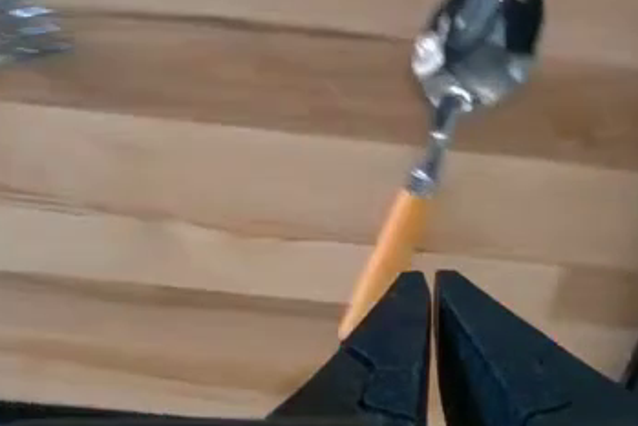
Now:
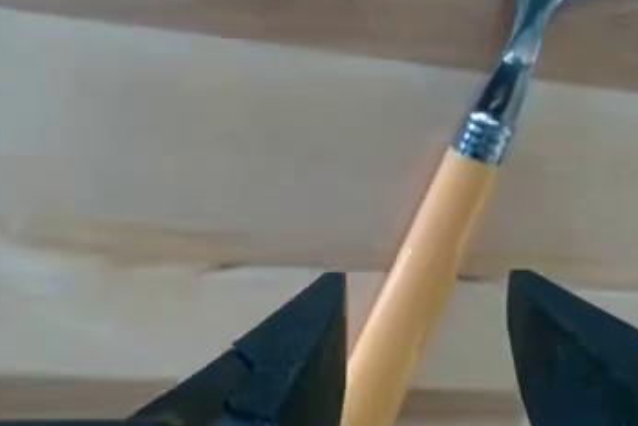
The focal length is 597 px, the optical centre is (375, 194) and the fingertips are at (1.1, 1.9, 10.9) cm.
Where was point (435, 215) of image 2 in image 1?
[396, 224]
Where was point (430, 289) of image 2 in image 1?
[396, 262]
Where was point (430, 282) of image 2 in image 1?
[395, 257]
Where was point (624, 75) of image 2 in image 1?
[503, 148]
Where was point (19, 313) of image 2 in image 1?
[191, 258]
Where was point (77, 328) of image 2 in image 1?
[220, 267]
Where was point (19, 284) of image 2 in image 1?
[192, 244]
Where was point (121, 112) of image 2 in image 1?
[234, 165]
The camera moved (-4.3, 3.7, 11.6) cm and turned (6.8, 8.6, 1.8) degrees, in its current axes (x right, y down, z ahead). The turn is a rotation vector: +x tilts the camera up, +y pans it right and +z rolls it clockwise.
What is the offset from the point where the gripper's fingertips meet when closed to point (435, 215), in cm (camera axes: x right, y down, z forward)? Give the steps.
Match in image 1: (396, 224)
Lens distortion: small
Without the rotation = (396, 224) rotated by (-6.8, -8.6, -1.8) degrees = (308, 297)
Disparity in x = 308 - 435 = -127 px
Pixels from centre = 308 - 375 = -67 px
Depth = (focal length * move right - pixels from centre * move ahead) / disparity = (597 * (-4.3) - (-67) * 11.6) / (-127) = (-2567.1 - (-777.2)) / (-127) = -1789.9 / (-127) = 14.1 cm
Right of the camera = (x - centre x) * depth / focal length = (435 - 375) * 14.1 / 597 = 1.4 cm
Down from the camera = (y - centre y) * depth / focal length = (215 - 194) * 14.1 / 597 = 0.5 cm
From the fingertips = (right, down, depth) - fingertips = (1.4, 0.5, 14.1) - (1.1, 1.9, 10.9) = (0.3, -1.4, 3.2) cm
Between the fingers? no
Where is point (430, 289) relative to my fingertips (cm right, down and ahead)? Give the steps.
Match in image 1: (396, 262)
Lens distortion: small
Without the rotation = (396, 262) rotated by (-6.8, -8.6, -1.8) degrees = (309, 337)
Disparity in x = 309 - 430 = -121 px
Pixels from centre = 309 - 375 = -66 px
Depth = (focal length * move right - pixels from centre * move ahead) / disparity = (597 * (-4.3) - (-66) * 11.6) / (-121) = (-2567.1 - (-765.6)) / (-121) = -1801.5 / (-121) = 14.9 cm
Right of the camera = (x - centre x) * depth / focal length = (430 - 375) * 14.9 / 597 = 1.4 cm
Down from the camera = (y - centre y) * depth / focal length = (289 - 194) * 14.9 / 597 = 2.4 cm
From the fingertips = (right, down, depth) - fingertips = (1.4, 2.4, 14.9) - (1.1, 1.9, 10.9) = (0.3, 0.5, 4.0) cm
Between the fingers? no
